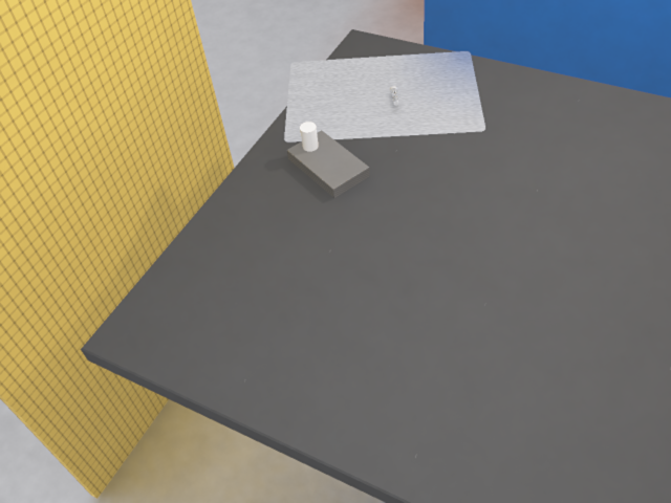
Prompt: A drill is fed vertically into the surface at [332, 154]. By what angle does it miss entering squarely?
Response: 0°

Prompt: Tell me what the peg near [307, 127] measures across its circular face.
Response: 22 mm

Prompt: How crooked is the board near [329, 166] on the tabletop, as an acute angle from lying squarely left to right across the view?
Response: 52°

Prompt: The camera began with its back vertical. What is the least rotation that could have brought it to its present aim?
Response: 50°

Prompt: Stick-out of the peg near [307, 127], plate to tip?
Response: 35 mm

